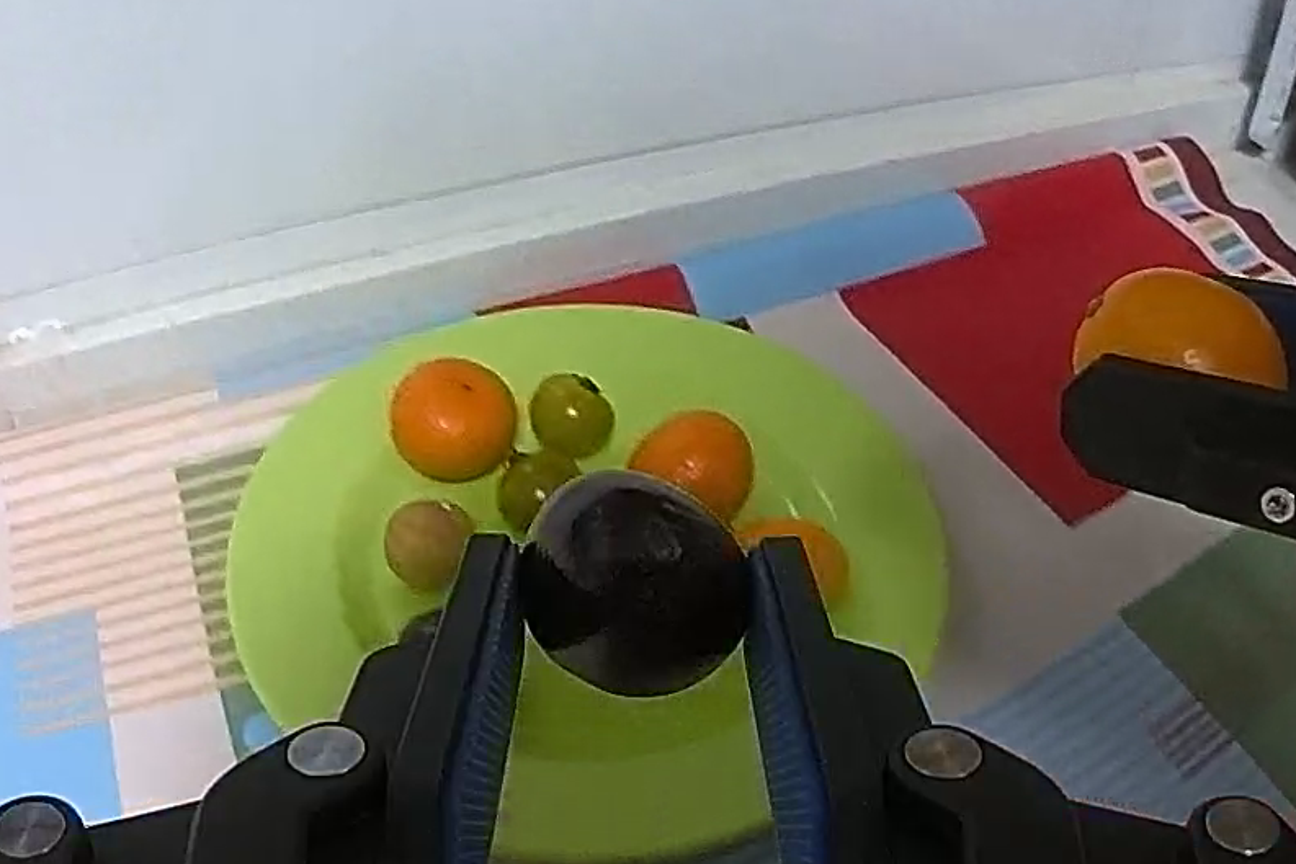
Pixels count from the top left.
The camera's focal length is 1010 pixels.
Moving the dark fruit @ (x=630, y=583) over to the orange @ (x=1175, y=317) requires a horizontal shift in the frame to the right.
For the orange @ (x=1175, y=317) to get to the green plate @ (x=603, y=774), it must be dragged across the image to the left.
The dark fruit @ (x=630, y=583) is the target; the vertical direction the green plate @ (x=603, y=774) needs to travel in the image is up.
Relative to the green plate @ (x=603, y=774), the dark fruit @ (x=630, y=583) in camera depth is closer.
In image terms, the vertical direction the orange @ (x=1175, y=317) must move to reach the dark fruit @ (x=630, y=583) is down.
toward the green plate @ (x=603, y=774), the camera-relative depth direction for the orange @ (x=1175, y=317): farther
